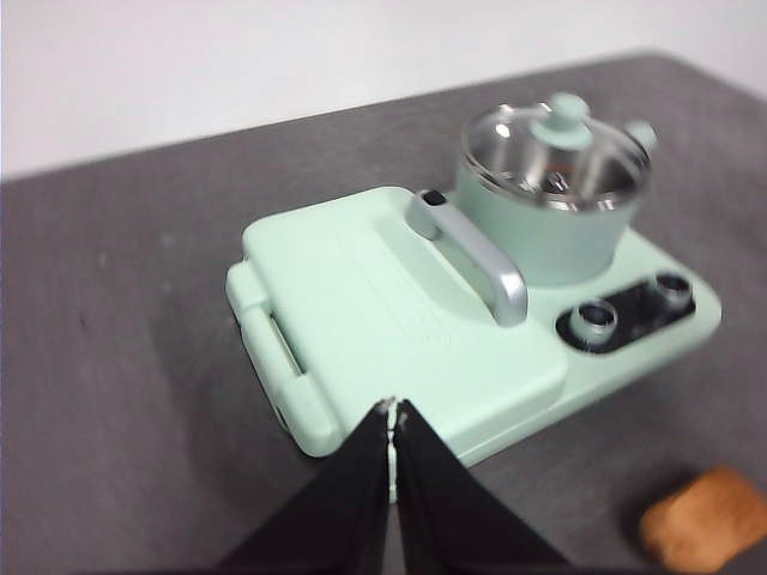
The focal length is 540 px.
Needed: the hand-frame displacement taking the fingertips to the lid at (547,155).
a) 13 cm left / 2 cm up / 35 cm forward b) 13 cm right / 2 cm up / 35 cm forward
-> b) 13 cm right / 2 cm up / 35 cm forward
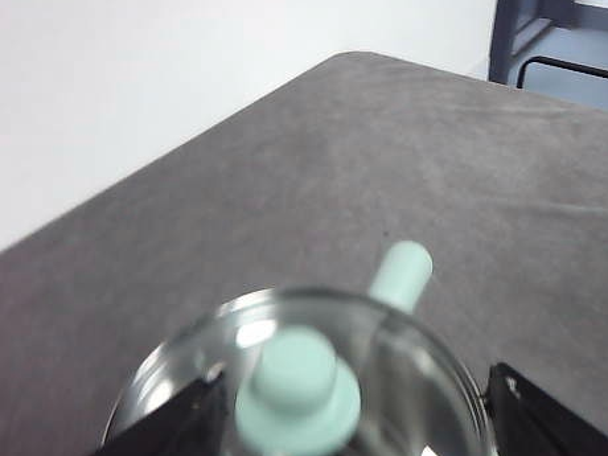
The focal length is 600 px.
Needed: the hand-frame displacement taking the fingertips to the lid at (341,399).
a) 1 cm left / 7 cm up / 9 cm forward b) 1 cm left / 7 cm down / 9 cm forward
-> b) 1 cm left / 7 cm down / 9 cm forward
